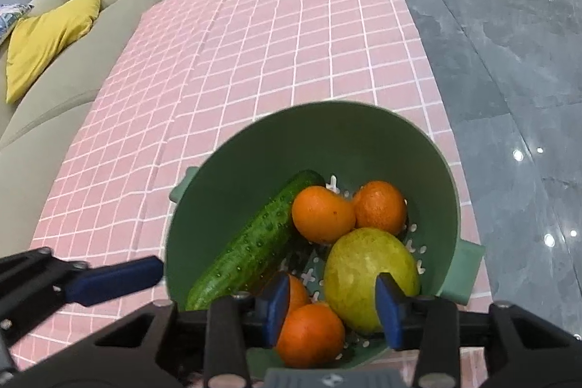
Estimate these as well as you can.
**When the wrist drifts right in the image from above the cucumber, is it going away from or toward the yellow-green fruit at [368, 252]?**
Toward.

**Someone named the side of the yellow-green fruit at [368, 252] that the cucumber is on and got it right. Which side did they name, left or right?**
Left.

